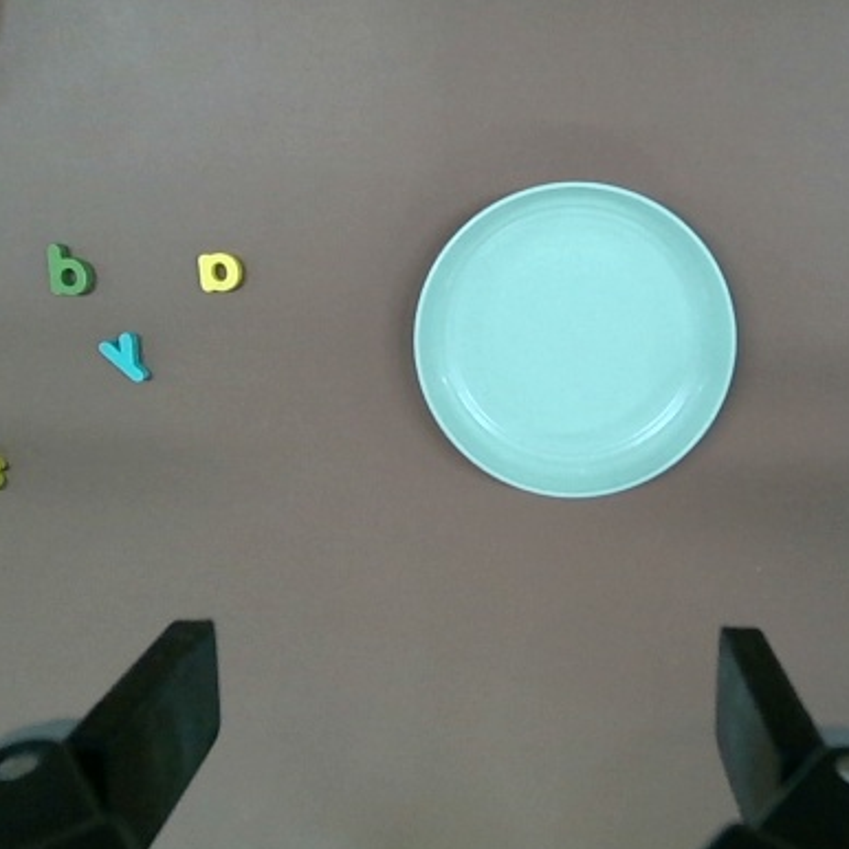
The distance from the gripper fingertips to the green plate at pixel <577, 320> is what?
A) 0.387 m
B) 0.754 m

A

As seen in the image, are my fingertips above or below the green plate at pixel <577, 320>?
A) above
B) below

B

